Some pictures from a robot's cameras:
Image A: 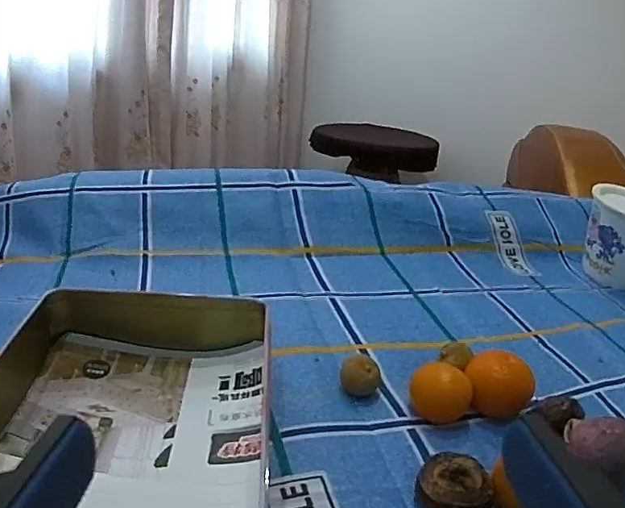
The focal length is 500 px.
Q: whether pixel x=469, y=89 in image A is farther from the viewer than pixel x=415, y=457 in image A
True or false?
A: True.
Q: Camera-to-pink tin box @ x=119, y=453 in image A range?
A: 22.7cm.
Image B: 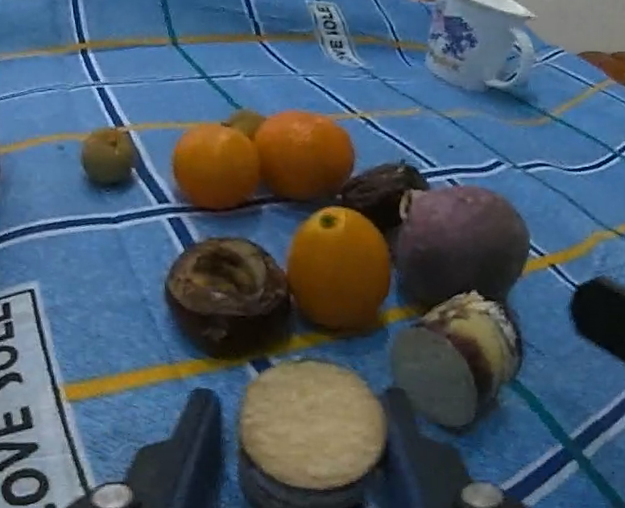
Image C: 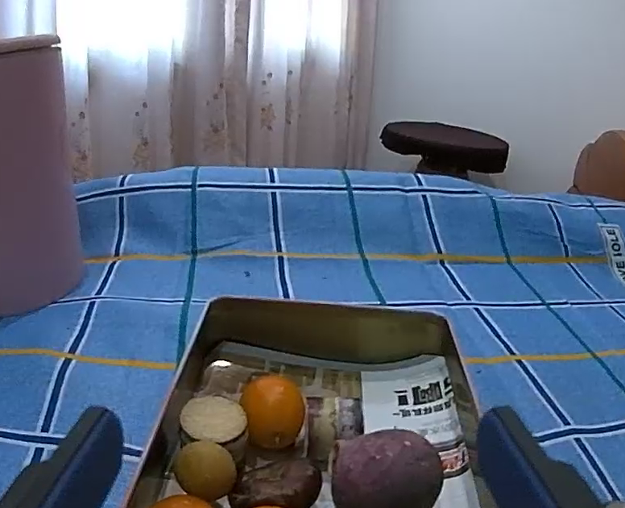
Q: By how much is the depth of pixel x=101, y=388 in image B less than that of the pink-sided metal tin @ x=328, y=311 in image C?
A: 17.2cm.
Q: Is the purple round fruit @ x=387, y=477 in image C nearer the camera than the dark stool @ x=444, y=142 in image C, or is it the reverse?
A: The purple round fruit.
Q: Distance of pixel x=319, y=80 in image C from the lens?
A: 210.6cm.
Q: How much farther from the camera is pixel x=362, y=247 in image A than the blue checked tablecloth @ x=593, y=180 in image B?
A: 15.2cm.
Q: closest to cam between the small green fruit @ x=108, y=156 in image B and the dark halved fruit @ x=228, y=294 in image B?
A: The dark halved fruit.
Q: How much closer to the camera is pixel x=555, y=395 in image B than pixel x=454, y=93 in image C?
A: 230.2cm.
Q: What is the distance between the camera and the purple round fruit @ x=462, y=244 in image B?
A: 15.6cm.
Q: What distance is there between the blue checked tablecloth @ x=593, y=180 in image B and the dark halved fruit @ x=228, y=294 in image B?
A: 32.1cm.
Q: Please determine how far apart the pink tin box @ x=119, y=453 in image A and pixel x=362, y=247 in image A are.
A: 32.2cm.
